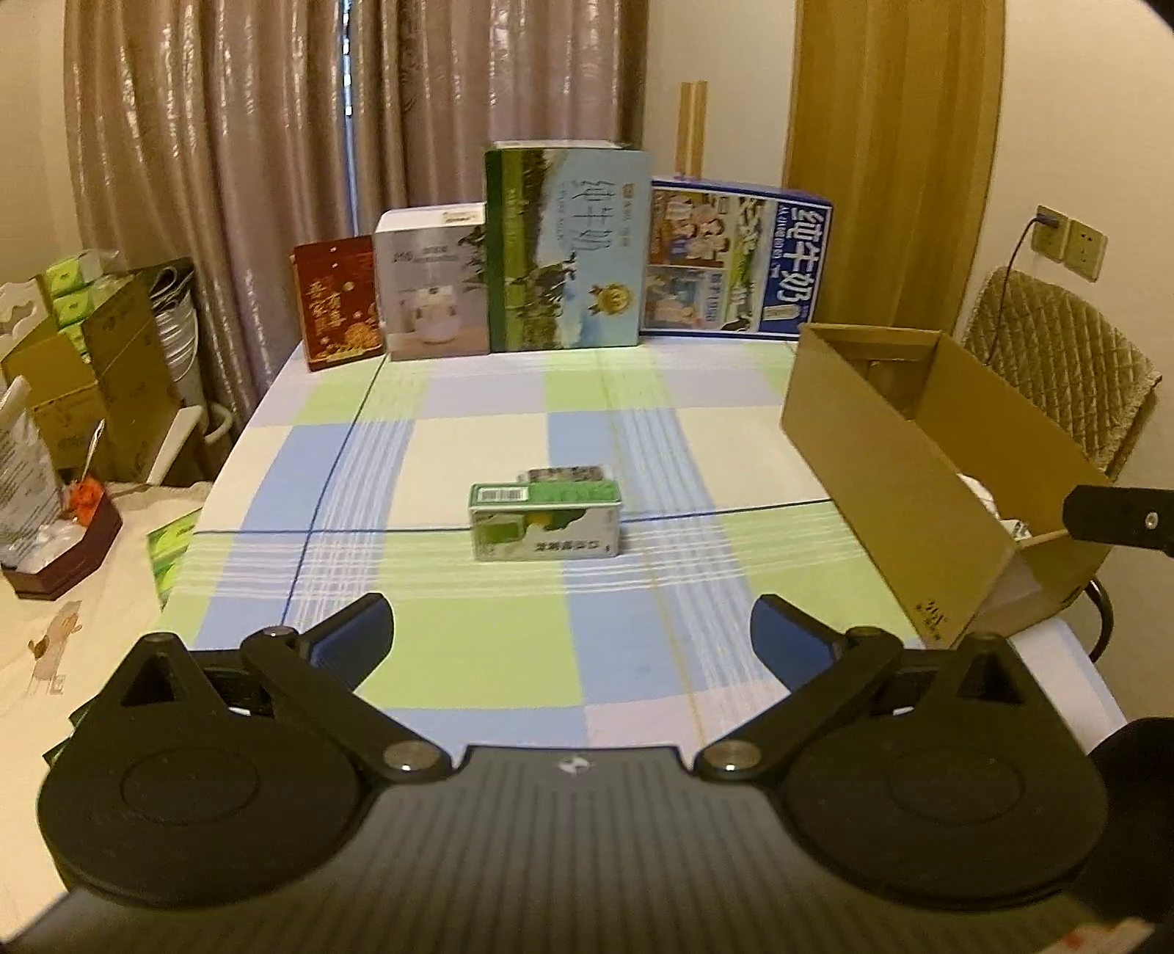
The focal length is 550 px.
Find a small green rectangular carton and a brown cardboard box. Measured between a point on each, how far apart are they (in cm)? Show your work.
Small green rectangular carton: pixel (560, 518), depth ≈ 41.8 cm
Brown cardboard box: pixel (890, 412), depth ≈ 39.2 cm
Gap in the image plane ≈ 28.1 cm
Depth gap = 41.8 - 39.2 = 2.6 cm
Total distance = √(gap in the image plane² + depth gap²) = √(28.1² + 2.6²) = 28.2 cm
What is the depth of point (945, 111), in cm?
66.5
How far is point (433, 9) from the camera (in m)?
1.058
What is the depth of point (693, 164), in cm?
104.1
